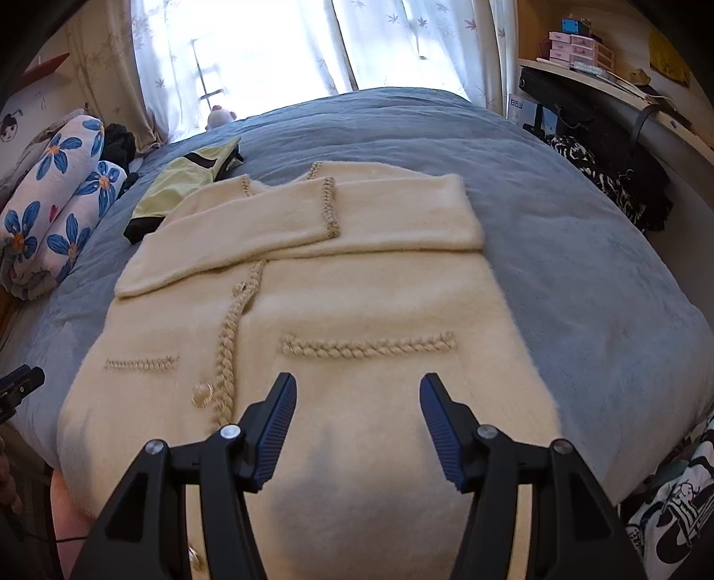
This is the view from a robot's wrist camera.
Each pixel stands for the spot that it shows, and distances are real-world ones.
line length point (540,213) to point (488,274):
20.0 cm
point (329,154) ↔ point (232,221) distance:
28.6 cm
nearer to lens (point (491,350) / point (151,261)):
point (491,350)
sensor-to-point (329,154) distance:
52.6 cm
